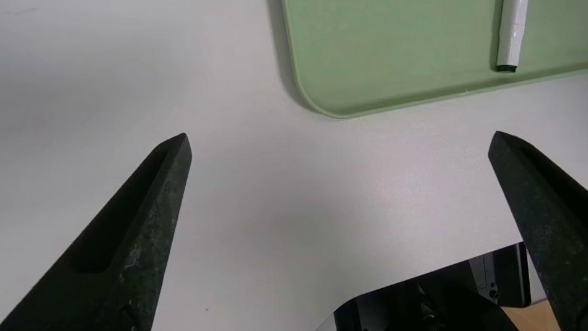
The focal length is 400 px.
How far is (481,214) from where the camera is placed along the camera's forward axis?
1.100 ft

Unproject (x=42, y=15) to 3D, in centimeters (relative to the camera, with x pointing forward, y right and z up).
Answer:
(23.5, -14.7, 8.8)

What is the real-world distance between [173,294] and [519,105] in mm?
311

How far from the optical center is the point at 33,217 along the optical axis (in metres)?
0.251

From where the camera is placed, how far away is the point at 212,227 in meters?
0.280

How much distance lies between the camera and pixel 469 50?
306 millimetres

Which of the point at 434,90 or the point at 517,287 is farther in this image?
the point at 517,287

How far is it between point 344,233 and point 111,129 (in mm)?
178

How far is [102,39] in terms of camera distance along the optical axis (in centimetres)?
24.5

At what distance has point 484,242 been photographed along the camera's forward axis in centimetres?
34.1

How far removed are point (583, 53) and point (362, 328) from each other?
354 mm

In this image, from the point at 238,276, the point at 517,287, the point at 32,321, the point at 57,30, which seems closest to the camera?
the point at 32,321

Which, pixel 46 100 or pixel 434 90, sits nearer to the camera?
pixel 46 100

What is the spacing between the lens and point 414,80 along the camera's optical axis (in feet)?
0.980

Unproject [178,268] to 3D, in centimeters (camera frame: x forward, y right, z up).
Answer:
(27.9, -7.9, -7.0)

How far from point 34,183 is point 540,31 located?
390 millimetres

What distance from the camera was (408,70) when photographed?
29.6 centimetres

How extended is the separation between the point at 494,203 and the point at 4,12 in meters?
0.374

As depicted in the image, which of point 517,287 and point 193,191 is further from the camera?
point 517,287

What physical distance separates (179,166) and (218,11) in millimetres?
177

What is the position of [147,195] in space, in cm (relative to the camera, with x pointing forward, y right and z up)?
(9.4, -3.4, -0.7)

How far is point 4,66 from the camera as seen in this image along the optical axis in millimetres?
235

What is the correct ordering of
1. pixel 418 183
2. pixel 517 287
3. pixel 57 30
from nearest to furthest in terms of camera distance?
pixel 57 30, pixel 418 183, pixel 517 287
